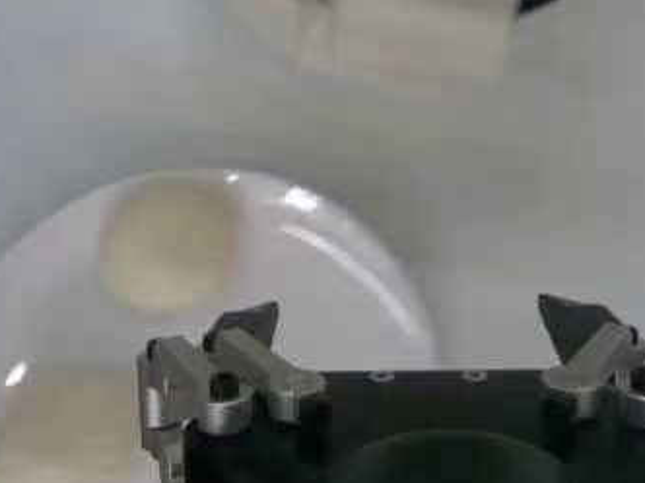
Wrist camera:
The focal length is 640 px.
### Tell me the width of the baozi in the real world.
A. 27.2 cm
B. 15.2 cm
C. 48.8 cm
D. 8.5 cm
D.

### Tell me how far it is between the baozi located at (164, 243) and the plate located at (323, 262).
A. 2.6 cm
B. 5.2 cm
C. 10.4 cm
C.

